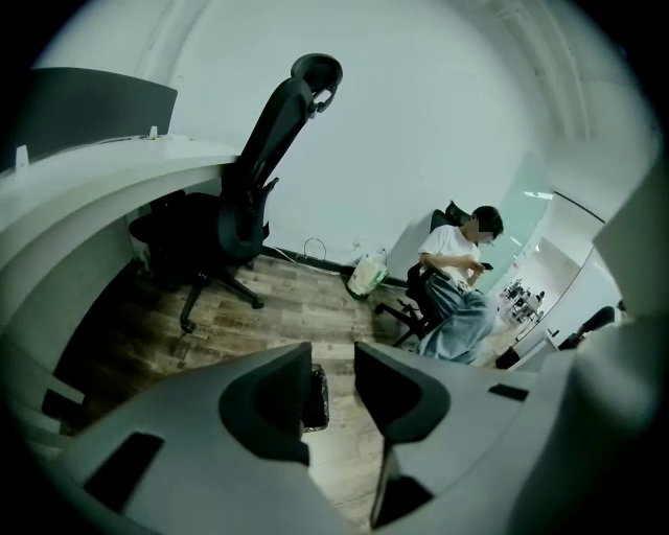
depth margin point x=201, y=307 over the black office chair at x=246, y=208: 16.0 centimetres
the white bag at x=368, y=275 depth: 121.4 centimetres
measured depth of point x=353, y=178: 100.7 centimetres
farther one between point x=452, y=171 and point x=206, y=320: Point x=452, y=171
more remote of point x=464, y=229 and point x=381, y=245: Point x=381, y=245
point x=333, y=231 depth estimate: 124.2 centimetres
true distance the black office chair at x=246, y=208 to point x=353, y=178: 77.5 centimetres
